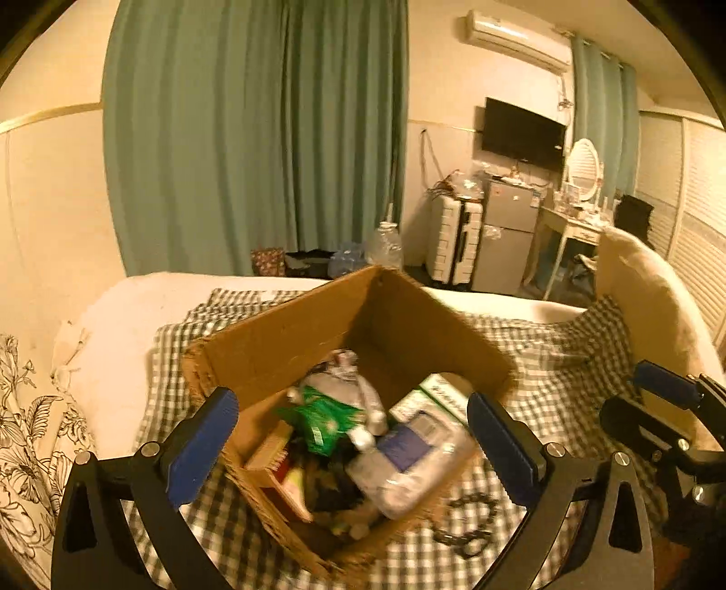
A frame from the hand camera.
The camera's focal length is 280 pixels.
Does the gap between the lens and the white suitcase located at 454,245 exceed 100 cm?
Yes.
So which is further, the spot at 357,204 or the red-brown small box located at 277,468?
spot at 357,204
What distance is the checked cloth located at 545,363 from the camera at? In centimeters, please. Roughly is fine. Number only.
42
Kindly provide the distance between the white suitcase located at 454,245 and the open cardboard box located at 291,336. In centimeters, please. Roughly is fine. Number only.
160
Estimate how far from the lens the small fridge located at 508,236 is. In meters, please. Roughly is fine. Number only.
1.59
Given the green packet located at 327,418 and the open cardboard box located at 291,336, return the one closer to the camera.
green packet
